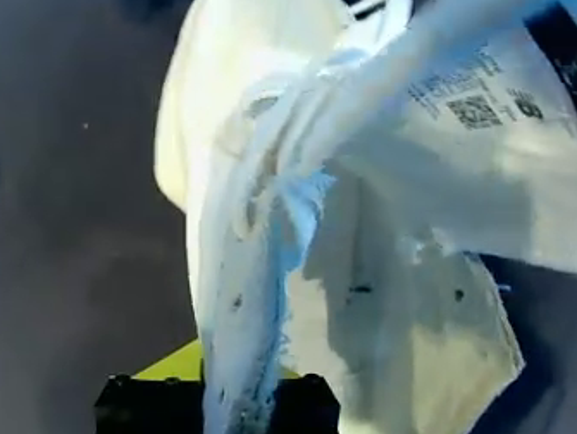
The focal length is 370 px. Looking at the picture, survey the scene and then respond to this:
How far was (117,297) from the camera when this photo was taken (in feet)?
0.776

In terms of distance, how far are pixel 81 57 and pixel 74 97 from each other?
3.7 cm

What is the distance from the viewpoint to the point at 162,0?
0.240 meters

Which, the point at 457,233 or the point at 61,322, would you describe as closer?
the point at 457,233

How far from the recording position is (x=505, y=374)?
0.180 m

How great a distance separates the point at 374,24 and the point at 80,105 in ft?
0.748

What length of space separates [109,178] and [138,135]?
0.127 feet

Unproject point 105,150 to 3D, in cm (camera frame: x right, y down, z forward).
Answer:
(-13.3, -4.9, 24.1)

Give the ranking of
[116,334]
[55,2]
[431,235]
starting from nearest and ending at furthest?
[431,235]
[116,334]
[55,2]

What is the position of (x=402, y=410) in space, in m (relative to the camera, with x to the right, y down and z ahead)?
(0.072, 0.114, 0.189)

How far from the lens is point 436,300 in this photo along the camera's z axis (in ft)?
0.624

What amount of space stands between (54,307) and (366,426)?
246 mm

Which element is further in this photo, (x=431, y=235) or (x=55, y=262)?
(x=55, y=262)

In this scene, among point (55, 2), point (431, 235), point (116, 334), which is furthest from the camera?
point (55, 2)

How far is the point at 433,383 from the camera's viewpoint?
7.46 inches

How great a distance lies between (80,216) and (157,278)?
8.1 centimetres

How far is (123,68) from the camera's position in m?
0.242

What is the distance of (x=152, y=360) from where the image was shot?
23.2 cm

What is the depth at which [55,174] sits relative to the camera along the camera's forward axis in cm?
24.7

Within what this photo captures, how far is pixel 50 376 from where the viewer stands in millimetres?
243

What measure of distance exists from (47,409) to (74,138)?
246 millimetres

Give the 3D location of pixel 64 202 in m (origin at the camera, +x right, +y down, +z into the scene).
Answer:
(-0.173, -0.010, 0.245)
